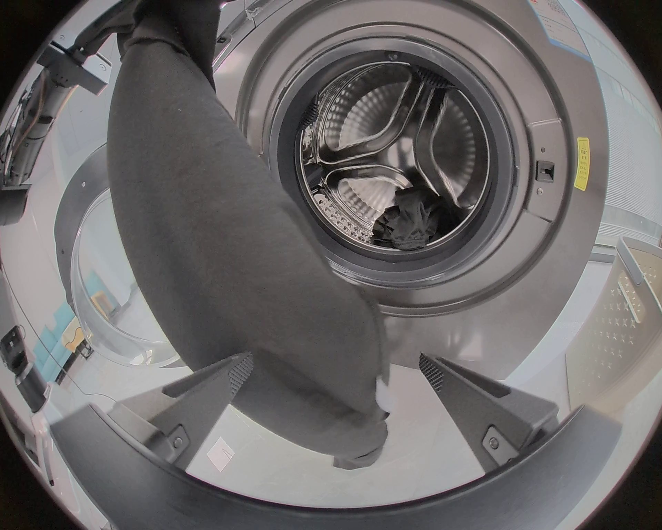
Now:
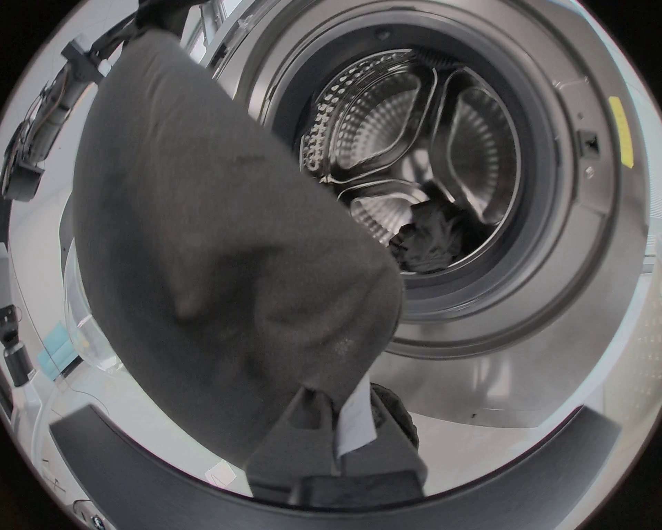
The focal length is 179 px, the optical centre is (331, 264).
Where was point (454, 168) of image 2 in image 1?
[435, 160]
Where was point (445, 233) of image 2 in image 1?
[424, 219]
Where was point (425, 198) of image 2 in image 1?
[408, 183]
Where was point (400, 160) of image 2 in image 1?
[387, 147]
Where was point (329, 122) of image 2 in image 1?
[321, 106]
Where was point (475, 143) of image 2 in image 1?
[456, 133]
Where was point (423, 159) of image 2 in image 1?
[407, 147]
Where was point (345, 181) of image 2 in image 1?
[333, 162]
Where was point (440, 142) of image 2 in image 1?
[424, 135]
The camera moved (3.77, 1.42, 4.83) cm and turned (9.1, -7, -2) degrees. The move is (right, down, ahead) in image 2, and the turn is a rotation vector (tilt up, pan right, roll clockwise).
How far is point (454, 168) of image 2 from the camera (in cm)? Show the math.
In image 1: (435, 160)
Lens distortion: too large to triangulate
Depth by eye ≈ 30.5 cm
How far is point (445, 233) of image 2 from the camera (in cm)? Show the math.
In image 1: (424, 219)
Lens distortion: too large to triangulate
Depth by eye ≈ 22.4 cm
